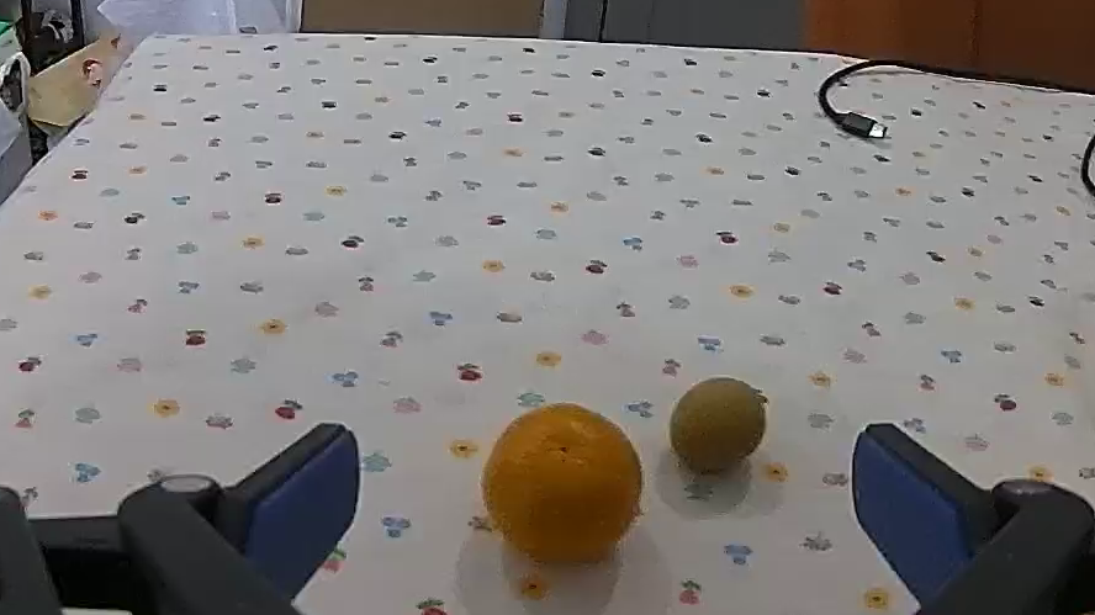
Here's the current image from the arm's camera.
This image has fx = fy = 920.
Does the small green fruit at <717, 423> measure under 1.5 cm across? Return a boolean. false
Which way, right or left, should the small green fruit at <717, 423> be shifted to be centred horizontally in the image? left
